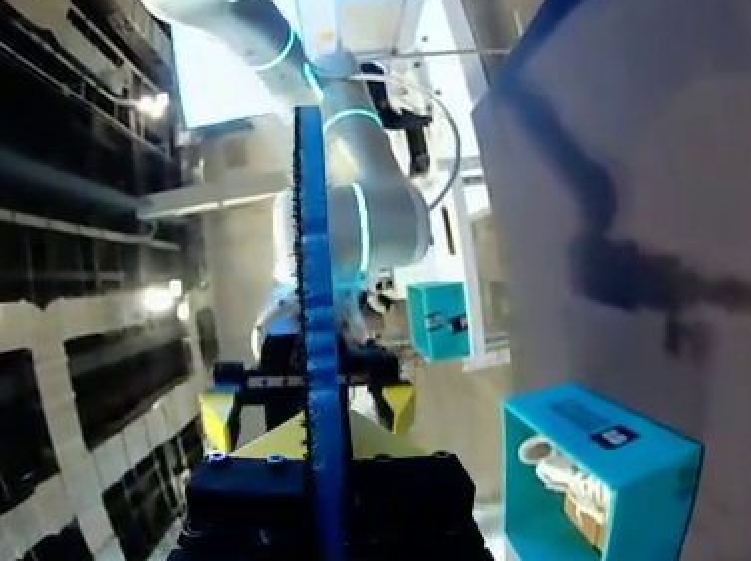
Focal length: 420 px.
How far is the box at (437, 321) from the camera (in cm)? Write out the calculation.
True span ≈ 29.2 cm
Opposite edges: (434, 283), (442, 360)
Span in pixels = √((442 − 434)² + (360 − 283)²) = 77 px
Distance = focal length × true span ÷ span in pixels = 420 × 29.2 ÷ 77 = 159.3 cm
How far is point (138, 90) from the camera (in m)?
7.057
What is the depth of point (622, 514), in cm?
29.6
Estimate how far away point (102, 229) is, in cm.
624.4
